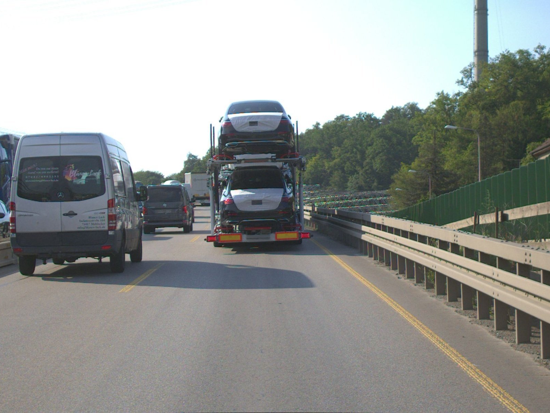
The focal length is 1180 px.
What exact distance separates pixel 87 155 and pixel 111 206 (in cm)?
99

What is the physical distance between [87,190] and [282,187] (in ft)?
26.9

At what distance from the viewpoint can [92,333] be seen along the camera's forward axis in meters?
12.5

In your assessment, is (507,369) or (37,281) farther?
(37,281)

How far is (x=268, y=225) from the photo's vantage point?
97.8 ft

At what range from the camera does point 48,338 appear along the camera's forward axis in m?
12.2

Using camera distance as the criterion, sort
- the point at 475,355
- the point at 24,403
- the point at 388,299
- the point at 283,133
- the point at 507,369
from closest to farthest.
the point at 24,403
the point at 507,369
the point at 475,355
the point at 388,299
the point at 283,133

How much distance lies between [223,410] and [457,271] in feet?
23.0

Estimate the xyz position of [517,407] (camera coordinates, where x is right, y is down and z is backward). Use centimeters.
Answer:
(171, 140, -830)

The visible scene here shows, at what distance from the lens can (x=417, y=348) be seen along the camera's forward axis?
1121 centimetres

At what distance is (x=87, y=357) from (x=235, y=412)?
312 cm

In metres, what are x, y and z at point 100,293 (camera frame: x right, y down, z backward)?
(-2.62, 1.29, -17.66)

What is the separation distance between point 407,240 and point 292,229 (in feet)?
36.1

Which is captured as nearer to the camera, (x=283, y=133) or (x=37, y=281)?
(x=37, y=281)

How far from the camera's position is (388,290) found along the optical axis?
1721 cm

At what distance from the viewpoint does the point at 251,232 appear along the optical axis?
94.0 feet

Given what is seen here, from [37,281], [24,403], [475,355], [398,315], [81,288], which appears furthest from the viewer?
[37,281]

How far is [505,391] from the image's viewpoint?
350 inches

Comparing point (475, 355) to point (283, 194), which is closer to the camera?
point (475, 355)

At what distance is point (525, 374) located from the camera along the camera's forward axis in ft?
31.8

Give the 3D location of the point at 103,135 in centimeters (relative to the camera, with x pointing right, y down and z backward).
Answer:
(-305, -125, -2090)

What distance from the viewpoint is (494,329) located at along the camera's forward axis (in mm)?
12693

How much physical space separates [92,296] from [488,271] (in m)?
6.52
